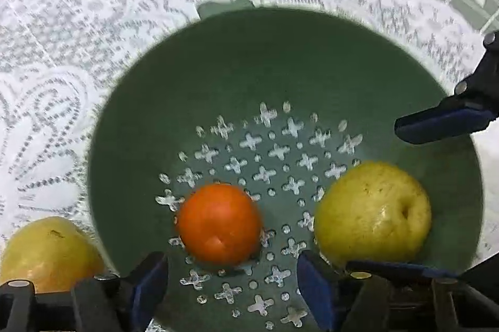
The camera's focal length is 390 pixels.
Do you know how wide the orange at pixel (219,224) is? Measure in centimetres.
4.7
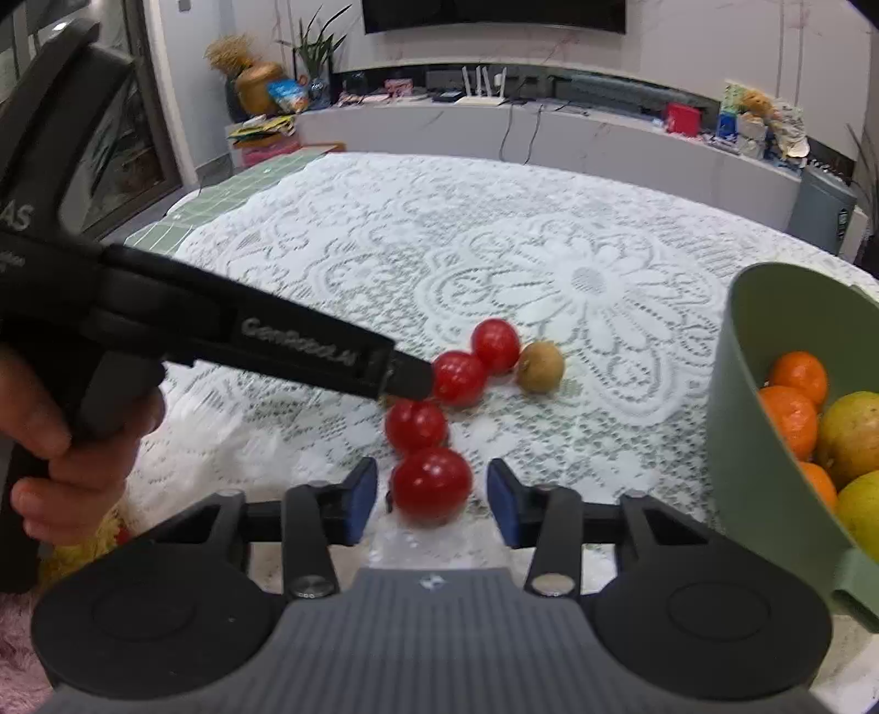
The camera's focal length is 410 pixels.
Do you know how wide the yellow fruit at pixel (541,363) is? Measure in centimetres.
2.5
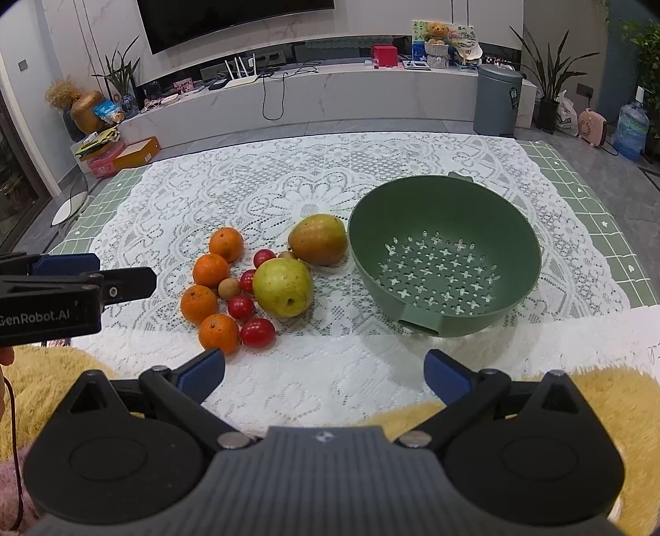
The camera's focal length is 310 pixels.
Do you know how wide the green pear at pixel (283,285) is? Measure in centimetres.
6.3
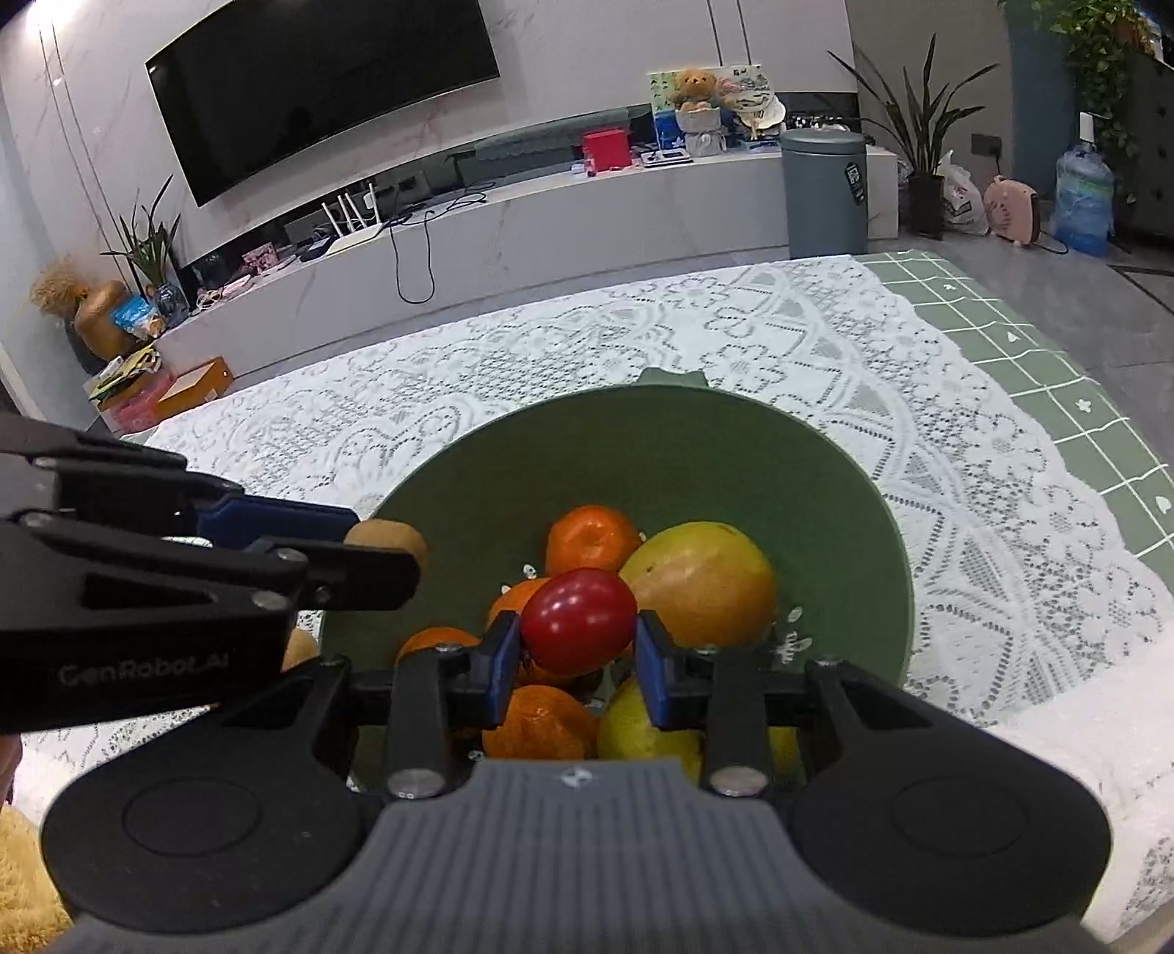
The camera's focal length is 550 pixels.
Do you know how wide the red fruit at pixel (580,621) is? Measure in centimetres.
3.1
